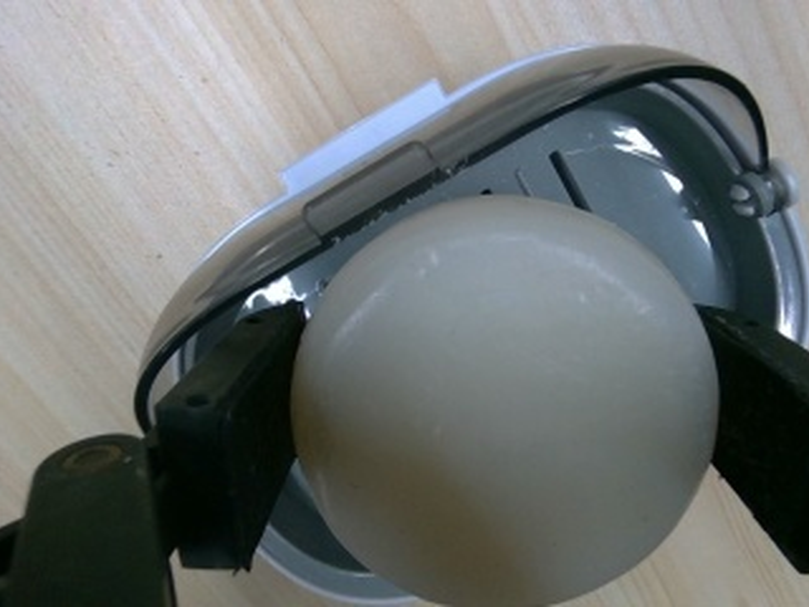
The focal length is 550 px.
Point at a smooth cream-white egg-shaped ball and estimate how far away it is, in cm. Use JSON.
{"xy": [504, 390], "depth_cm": 7.5}
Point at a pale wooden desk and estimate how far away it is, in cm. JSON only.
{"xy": [64, 165], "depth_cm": 13.8}
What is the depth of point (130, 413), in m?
0.158
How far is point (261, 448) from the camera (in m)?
0.074
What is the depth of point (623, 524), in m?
0.081
